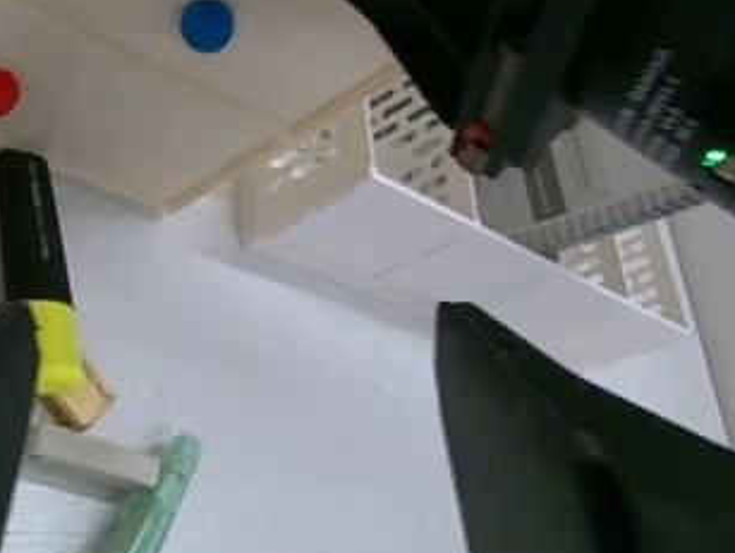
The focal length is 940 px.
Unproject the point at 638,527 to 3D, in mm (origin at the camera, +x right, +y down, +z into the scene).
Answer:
(20, 18, 72)

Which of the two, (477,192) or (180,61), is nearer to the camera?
(180,61)

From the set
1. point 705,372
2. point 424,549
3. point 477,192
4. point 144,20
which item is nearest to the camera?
point 144,20

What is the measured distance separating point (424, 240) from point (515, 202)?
0.079 m

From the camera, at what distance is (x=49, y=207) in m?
0.369

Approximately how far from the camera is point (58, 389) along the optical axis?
34.0 centimetres

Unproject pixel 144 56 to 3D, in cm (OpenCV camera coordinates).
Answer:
(-8.1, -8.0, 33.1)

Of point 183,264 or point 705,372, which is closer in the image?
point 183,264

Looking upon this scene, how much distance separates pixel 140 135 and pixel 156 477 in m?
0.138

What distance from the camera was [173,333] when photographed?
0.421 m

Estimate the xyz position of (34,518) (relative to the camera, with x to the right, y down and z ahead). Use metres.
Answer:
(-0.123, 0.089, 0.339)

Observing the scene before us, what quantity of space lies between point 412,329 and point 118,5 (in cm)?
30.6

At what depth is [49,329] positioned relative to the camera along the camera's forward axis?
34.0cm

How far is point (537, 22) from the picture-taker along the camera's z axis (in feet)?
0.726

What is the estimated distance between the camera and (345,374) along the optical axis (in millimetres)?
502

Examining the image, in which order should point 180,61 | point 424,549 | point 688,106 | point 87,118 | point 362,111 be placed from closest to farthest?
point 688,106 < point 180,61 < point 87,118 < point 362,111 < point 424,549

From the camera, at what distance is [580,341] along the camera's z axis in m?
0.643

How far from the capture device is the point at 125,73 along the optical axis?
33.9 cm

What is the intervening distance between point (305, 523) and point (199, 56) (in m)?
0.226

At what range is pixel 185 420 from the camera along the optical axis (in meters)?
0.409

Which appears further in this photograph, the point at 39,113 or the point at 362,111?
the point at 362,111

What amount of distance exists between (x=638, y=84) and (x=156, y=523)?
0.242m

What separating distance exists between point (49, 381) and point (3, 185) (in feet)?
0.281
